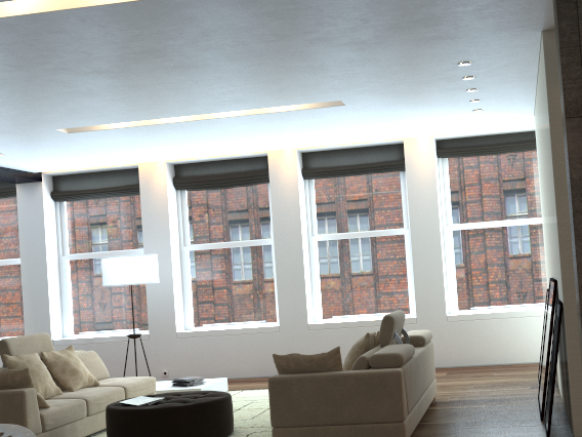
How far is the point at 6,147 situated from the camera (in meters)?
10.6

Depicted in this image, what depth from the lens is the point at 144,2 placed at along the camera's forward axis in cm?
550

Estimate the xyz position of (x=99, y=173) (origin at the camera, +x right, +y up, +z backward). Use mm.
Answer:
(-2693, 628, -13197)

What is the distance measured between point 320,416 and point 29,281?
24.7ft

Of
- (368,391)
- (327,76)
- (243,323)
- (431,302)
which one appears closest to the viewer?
(368,391)

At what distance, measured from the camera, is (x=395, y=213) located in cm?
1221

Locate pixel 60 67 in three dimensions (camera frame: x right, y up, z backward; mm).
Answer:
(-1702, 1123, -6974)

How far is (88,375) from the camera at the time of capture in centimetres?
900

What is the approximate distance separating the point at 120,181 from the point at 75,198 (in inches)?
27.9

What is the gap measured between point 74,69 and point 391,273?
243 inches

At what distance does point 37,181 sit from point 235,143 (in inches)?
132

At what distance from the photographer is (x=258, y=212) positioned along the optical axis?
12680 millimetres

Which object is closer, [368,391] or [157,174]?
[368,391]

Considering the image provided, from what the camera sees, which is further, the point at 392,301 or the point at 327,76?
the point at 392,301

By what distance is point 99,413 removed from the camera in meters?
8.43

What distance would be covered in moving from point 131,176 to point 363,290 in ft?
12.0

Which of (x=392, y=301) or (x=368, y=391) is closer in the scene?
(x=368, y=391)

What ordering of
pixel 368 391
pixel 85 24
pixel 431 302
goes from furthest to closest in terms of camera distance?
pixel 431 302
pixel 368 391
pixel 85 24

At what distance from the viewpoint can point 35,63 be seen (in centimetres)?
681

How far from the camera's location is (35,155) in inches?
445

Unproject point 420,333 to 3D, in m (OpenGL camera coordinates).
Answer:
(1.22, -1.09, -8.47)

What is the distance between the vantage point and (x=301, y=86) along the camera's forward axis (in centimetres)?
813

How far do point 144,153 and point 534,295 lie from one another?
5.33 meters
